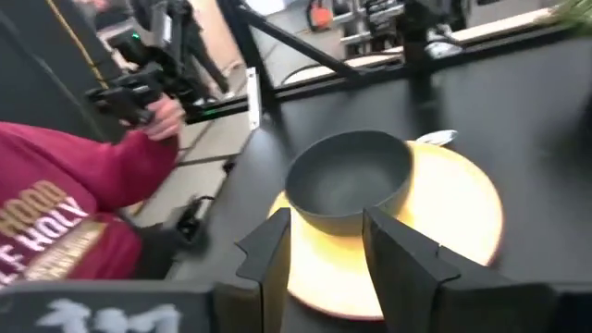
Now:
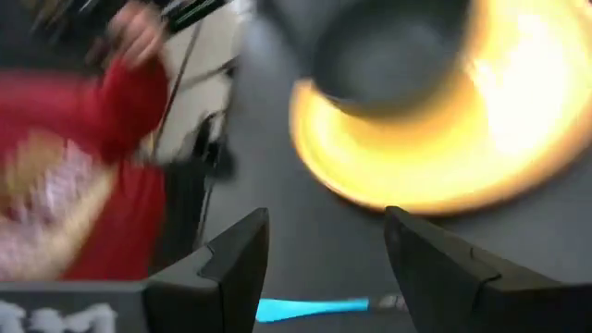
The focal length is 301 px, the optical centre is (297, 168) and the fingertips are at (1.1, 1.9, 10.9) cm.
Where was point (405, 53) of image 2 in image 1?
[365, 188]
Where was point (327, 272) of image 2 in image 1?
out of view
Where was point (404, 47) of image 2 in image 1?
[365, 184]
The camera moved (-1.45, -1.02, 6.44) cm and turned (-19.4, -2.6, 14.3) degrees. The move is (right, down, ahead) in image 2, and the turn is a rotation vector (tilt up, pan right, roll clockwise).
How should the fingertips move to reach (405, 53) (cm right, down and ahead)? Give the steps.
In image 1: (365, 188)
Lens distortion: small
With the camera's turn undone = (365, 188) rotated by (19.4, 2.6, -14.3) degrees = (373, 64)
Parallax in x = 373 - 405 = -32 px
Pixels from centre = 373 - 297 = 76 px
Depth = (focal length * move right - pixels from centre * move ahead) / parallax = (301 * (-1.45) - 76 * 6.44) / (-32) = (-436.45 - 489.44) / (-32) = -925.89 / (-32) = 28.9 cm
Right of the camera: about 10.4 cm
Down from the camera: about -11.2 cm
From the fingertips = (right, down, depth) - fingertips = (10.4, -11.2, 28.9) - (1.1, 1.9, 10.9) = (9.3, -13.1, 18.0) cm
Is that point where the fingertips would close? no
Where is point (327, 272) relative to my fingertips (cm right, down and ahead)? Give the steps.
In image 1: out of view, so can't triangulate
Estimated depth: about 26.3 cm
Right of the camera = (x - centre x) * depth / focal length = (327 - 297) * 26.3 / 301 = 2.6 cm
Down from the camera = (y - centre y) * depth / focal length = (272 - 168) * 26.3 / 301 = 9.1 cm
From the fingertips = (right, down, depth) - fingertips = (2.6, 9.1, 26.3) - (1.1, 1.9, 10.9) = (1.5, 7.2, 15.4) cm
Is that point where the fingertips would close? no
